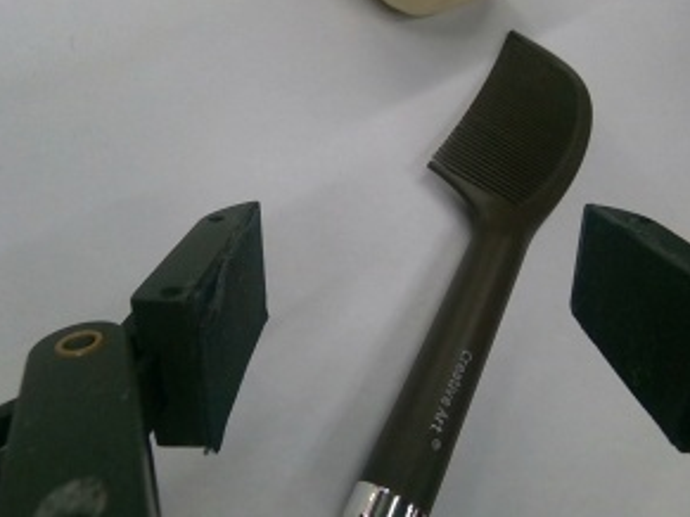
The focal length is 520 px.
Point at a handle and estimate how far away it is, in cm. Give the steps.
Location: (411, 454)
Edges: (412, 364), (472, 388)
Apparent size = √((472 − 412)² + (388 − 364)²) = 65 px
Actual size ≈ 1.7 cm
Distance = focal length × actual size / apparent size = 520 × 1.7 / 65 = 13.6 cm
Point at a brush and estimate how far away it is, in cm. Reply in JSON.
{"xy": [508, 155], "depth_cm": 19.7}
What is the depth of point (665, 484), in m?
0.171
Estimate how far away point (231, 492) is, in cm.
12.7
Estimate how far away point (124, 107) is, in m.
0.160
